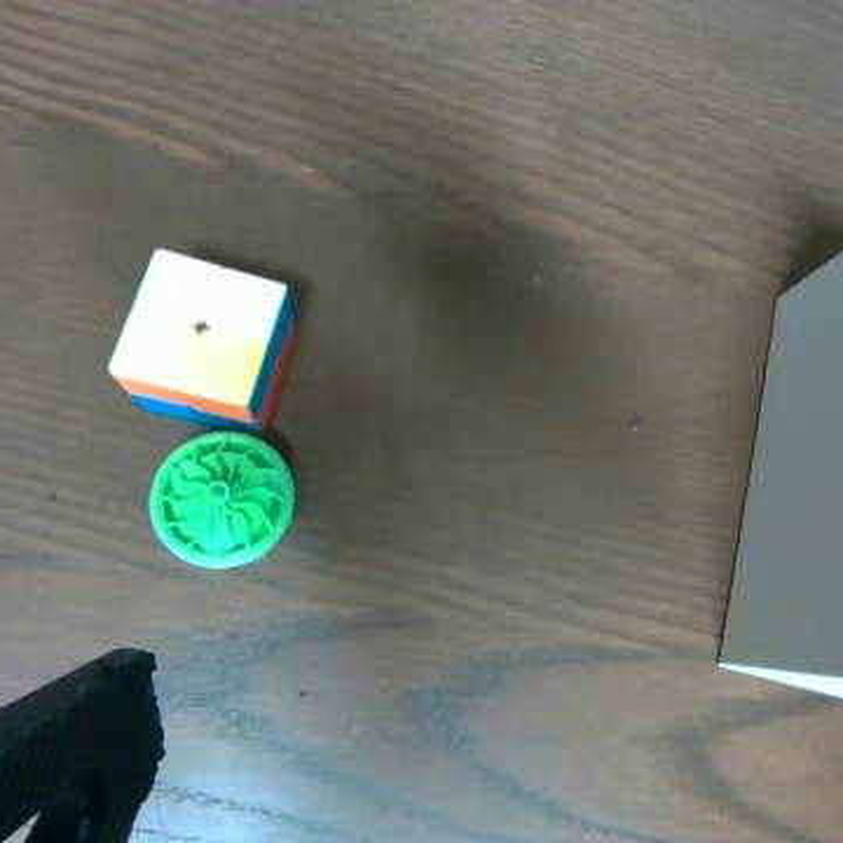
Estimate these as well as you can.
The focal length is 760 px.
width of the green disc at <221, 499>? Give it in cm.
A gripper closing on the green disc at <221, 499> needs an opening of about 5.1 centimeters.

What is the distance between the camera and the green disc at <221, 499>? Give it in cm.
Seen from the camera, the green disc at <221, 499> lies at a depth of 28.2 centimeters.

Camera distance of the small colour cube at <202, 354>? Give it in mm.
The camera sees the small colour cube at <202, 354> at a depth of 271 millimeters.

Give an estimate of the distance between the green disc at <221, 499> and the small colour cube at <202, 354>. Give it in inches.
The real-world distance between the green disc at <221, 499> and the small colour cube at <202, 354> is approximately 2.1 inches.

